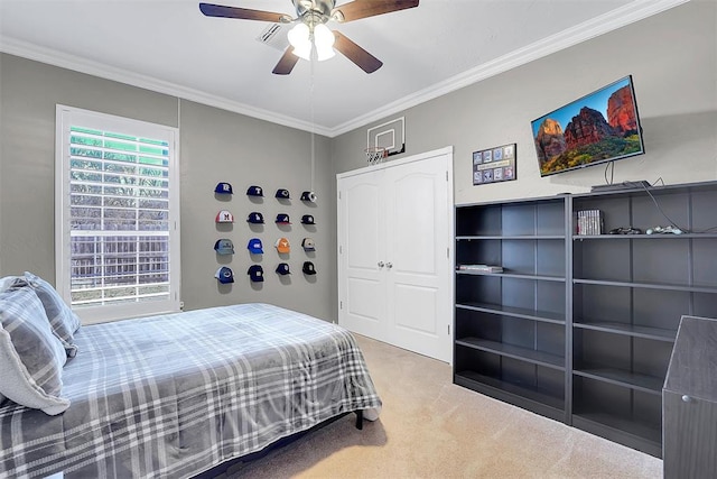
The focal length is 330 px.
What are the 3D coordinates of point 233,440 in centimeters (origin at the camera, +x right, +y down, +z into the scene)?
(-61, 97, 162)

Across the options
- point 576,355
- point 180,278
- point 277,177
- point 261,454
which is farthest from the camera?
point 277,177

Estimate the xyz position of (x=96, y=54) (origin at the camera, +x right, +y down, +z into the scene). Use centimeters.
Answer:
(-222, -157, 282)

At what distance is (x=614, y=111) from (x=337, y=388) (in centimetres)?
237

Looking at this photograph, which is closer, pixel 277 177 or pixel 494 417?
pixel 494 417

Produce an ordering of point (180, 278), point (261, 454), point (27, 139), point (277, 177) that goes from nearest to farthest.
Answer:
point (261, 454), point (27, 139), point (180, 278), point (277, 177)

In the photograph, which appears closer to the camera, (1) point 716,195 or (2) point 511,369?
(1) point 716,195

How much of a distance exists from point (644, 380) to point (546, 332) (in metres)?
0.67

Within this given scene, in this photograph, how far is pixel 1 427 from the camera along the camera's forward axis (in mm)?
1150

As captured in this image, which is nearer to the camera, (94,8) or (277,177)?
(94,8)

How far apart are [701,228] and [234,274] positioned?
3.96 m

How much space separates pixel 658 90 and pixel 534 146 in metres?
0.77

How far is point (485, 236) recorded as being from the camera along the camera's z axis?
9.55ft

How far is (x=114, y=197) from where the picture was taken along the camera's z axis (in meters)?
3.08

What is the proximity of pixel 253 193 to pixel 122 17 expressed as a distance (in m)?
1.94

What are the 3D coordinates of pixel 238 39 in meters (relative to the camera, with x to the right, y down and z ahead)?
(-0.95, -1.57, 2.62)

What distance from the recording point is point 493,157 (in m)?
3.05

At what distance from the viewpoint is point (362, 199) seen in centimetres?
437

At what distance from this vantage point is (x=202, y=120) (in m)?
3.64

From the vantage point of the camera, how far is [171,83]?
11.0ft

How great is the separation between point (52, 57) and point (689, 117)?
15.6 ft

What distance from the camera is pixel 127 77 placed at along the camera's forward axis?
3152 millimetres

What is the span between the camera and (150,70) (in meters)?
3.09
